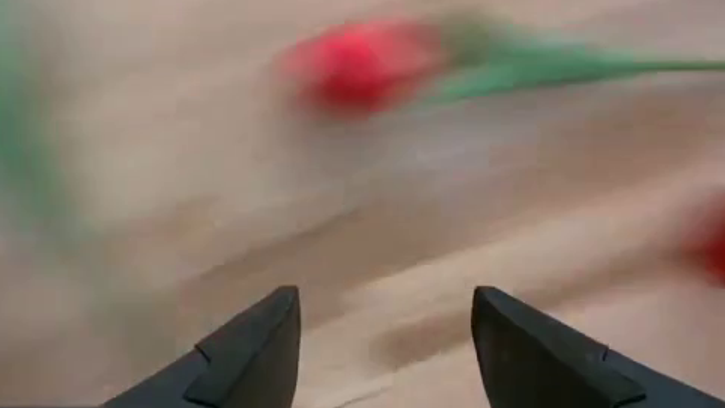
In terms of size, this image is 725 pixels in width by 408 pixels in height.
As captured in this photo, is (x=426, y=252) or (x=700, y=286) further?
(x=700, y=286)

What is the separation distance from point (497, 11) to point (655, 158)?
0.342ft

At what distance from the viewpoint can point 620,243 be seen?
0.24 m

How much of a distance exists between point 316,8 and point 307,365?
152mm

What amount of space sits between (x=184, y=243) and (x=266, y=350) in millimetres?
140

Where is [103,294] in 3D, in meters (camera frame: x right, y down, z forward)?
(-0.107, 0.037, 0.196)

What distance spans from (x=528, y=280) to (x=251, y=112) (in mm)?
147

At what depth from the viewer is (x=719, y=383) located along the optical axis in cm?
25.7

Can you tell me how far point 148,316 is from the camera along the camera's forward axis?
20.0cm

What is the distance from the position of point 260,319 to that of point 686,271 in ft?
0.80

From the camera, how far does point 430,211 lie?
0.714 ft

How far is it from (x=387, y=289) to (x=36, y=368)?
0.496 ft

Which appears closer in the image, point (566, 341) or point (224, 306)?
point (566, 341)

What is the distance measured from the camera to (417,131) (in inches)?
8.38

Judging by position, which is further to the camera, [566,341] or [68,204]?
[68,204]

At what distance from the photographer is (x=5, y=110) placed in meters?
0.18

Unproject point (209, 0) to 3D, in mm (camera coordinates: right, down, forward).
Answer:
(-60, -80, 192)

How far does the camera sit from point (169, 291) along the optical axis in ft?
0.66

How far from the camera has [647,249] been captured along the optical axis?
24.0cm

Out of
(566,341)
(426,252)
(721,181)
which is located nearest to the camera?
(566,341)

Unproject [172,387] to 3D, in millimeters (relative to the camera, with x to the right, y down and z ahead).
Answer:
(-24, 23, 60)

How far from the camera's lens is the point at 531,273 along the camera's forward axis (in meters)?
0.23

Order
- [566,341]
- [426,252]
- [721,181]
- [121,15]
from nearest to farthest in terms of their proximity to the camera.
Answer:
[566,341] → [121,15] → [426,252] → [721,181]
